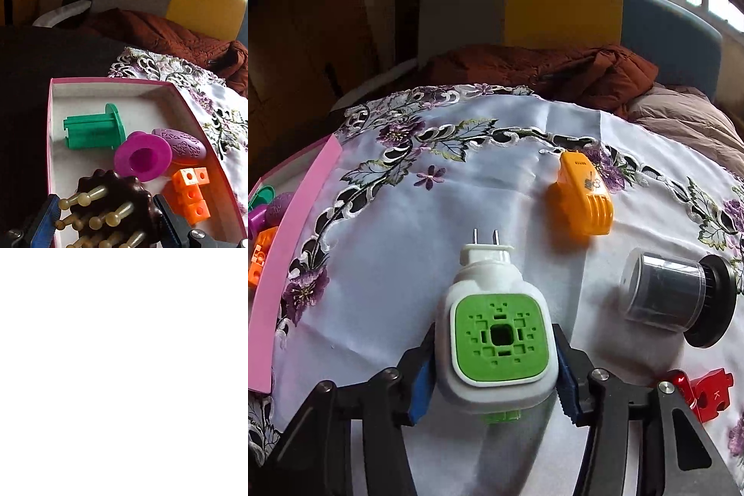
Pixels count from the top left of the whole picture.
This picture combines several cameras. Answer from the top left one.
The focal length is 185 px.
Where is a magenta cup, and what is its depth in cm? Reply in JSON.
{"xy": [142, 159], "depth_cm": 18.1}
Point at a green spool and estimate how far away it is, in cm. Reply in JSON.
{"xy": [94, 130], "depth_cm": 18.4}
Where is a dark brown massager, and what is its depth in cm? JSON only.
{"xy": [124, 208], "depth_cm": 8.9}
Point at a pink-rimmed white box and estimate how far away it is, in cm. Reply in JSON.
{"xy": [109, 82], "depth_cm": 24.8}
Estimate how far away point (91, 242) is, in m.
0.092
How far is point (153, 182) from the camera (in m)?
0.195
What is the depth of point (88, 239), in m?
0.095
